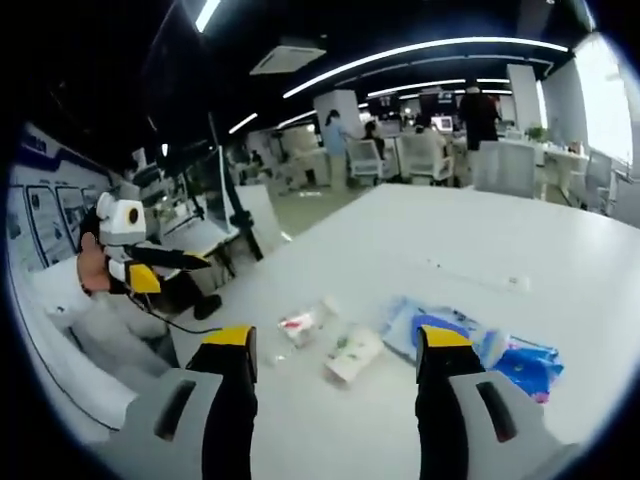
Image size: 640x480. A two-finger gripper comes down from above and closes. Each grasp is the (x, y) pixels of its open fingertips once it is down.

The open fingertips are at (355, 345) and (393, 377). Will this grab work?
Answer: No

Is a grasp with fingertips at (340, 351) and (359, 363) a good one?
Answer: No

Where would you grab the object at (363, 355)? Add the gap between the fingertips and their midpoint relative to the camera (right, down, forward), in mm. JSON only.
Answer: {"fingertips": [[334, 341], [370, 368]], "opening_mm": 82, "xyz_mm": [32, 189, 290]}

